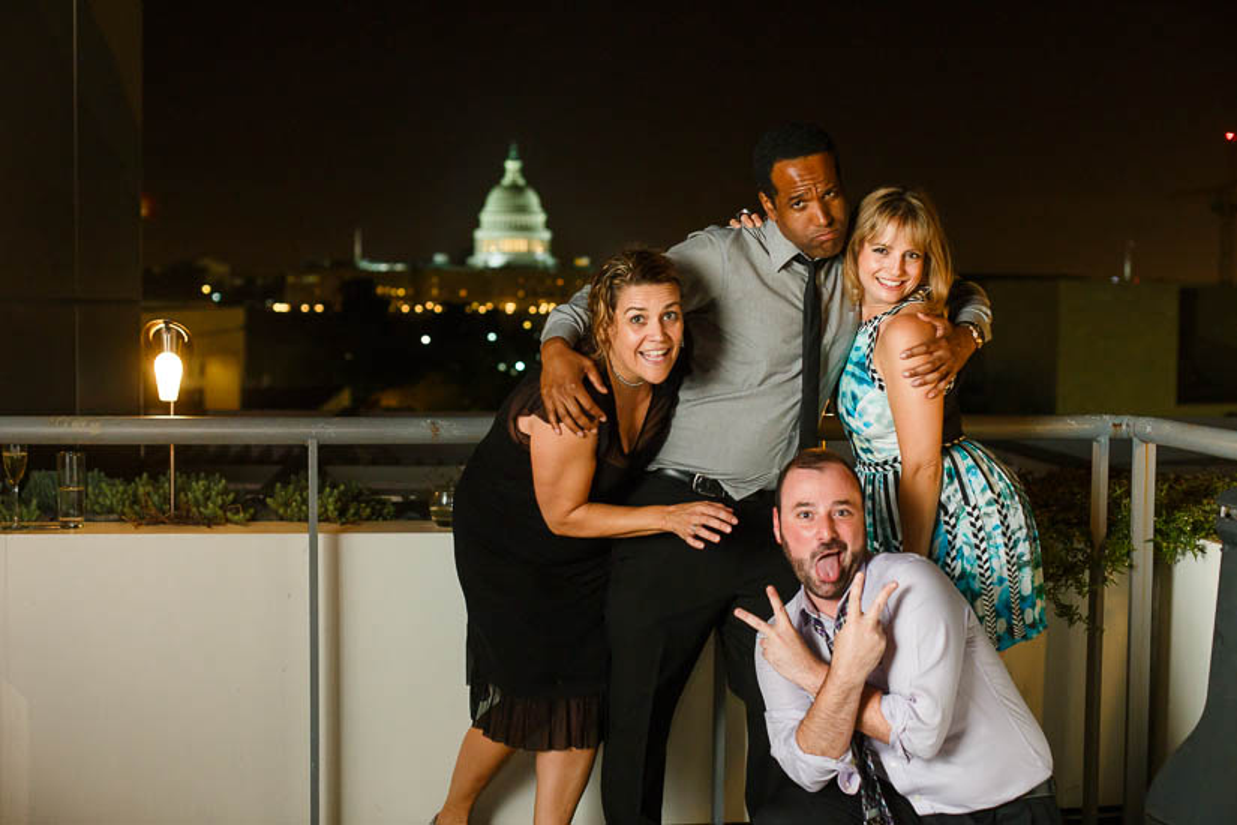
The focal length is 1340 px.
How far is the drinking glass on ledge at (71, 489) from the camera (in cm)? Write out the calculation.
Opposite edges: (71, 449), (71, 528)
Actual size: about 18.9 cm
Apparent size = 528 - 449 = 79 px
Distance = focal length * actual size / apparent size = 1340 * 18.9 / 79 = 320.6 cm
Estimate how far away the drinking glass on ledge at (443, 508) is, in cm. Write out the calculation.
Opposite edges: (442, 489), (439, 527)
Actual size: about 9.5 cm
Apparent size = sqrt((442 - 439)^2 + (527 - 489)^2) = 38 px
Distance = focal length * actual size / apparent size = 1340 * 9.5 / 38 = 335.0 cm
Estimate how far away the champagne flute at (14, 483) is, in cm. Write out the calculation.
Opposite edges: (14, 444), (14, 528)
Actual size: about 20.6 cm
Apparent size = 528 - 444 = 84 px
Distance = focal length * actual size / apparent size = 1340 * 20.6 / 84 = 328.6 cm
